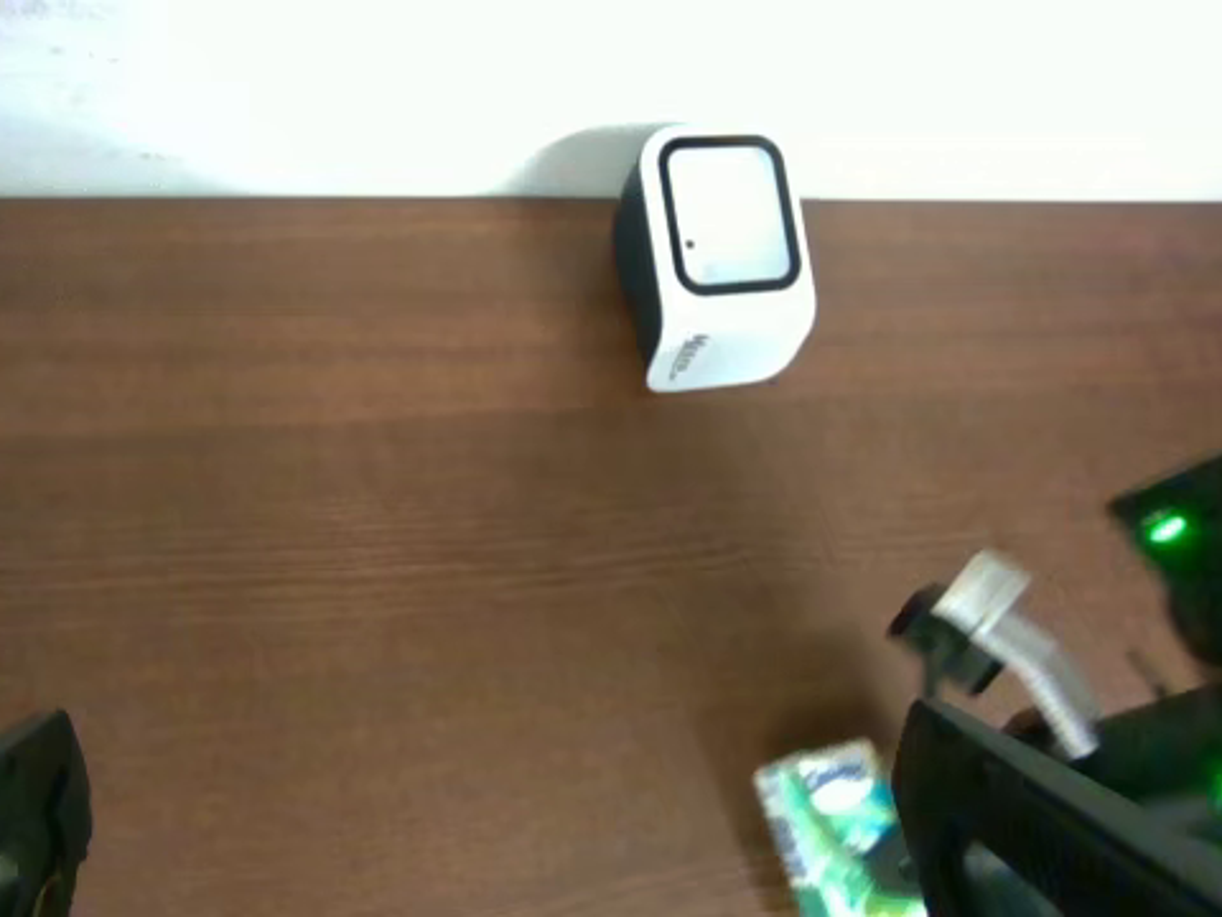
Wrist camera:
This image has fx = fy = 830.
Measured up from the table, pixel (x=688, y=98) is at eight centimetres.
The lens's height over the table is forty centimetres.
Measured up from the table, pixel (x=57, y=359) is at zero centimetres.
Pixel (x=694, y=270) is seven centimetres above the table.
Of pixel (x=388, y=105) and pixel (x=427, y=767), pixel (x=427, y=767) is lower.
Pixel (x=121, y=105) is six centimetres above the table.
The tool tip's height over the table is thirty centimetres.
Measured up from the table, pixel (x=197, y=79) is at eight centimetres.
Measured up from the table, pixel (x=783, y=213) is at eight centimetres.
